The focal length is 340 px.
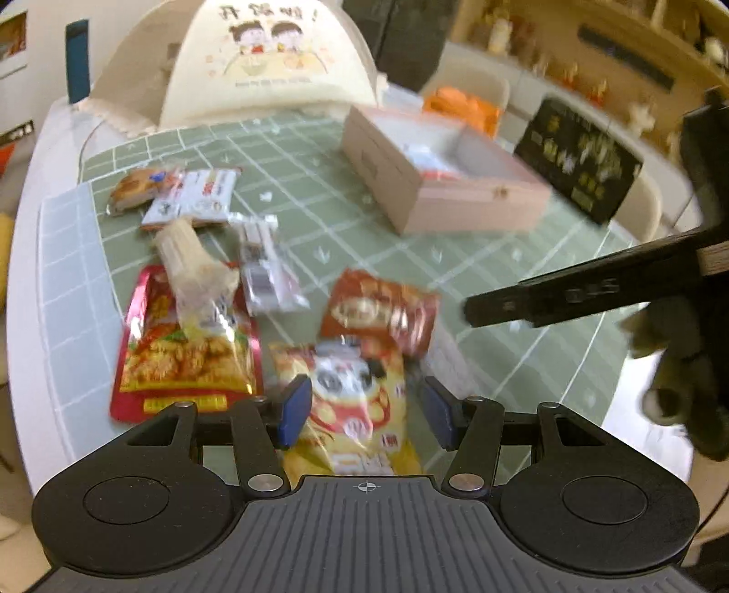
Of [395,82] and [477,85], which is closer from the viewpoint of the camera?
[477,85]

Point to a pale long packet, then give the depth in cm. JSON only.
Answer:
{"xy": [192, 260], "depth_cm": 19.5}

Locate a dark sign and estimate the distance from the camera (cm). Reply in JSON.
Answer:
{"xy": [579, 160], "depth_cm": 49.0}

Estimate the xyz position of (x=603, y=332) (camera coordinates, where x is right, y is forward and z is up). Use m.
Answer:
(0.262, 0.308, -0.035)

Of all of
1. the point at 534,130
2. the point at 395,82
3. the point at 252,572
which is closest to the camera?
the point at 252,572

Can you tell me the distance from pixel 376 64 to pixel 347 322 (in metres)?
1.90

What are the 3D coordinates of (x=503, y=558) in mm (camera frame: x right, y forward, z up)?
(22, 39, -41)

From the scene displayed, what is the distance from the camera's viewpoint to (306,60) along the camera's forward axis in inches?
17.59

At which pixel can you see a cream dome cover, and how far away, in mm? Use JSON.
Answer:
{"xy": [269, 69], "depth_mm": 424}

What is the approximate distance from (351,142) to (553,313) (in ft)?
1.12

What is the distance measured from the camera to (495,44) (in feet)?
3.71

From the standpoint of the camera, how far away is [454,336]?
0.844 feet

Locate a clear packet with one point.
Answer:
(269, 274)

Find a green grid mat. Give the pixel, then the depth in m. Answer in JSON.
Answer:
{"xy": [346, 215], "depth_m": 0.330}

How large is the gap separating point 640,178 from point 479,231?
0.72 m

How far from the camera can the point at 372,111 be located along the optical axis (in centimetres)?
39.7

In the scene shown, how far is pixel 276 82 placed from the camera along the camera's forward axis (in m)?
0.44

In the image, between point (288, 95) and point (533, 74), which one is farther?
point (533, 74)

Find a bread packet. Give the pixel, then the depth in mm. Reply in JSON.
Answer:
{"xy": [137, 187], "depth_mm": 257}

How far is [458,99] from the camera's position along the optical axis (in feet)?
1.80

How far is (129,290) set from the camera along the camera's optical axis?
0.704 ft

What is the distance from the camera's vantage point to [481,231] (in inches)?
14.17

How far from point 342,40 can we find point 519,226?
43.6 cm
